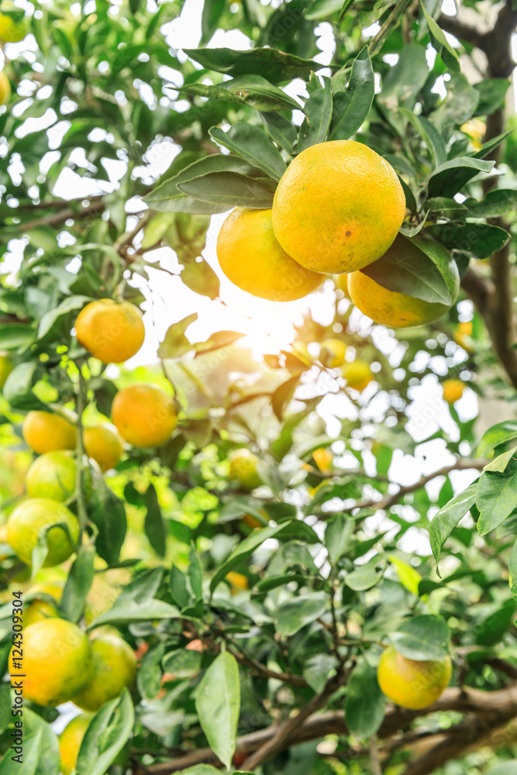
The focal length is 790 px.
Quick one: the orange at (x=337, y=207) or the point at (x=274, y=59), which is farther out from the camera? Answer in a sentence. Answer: It's the point at (x=274, y=59).
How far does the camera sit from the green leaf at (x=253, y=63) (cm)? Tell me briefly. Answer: About 46.0 cm.
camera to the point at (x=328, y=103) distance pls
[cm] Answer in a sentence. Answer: It's roughly 41.1 cm from the lens.
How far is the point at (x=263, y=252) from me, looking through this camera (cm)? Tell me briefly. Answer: Close to 43.4 cm.
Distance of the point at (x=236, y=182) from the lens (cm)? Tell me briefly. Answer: Estimated at 44.1 cm.
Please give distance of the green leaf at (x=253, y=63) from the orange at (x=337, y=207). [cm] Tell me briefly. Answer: Around 12.4 cm, point to point.
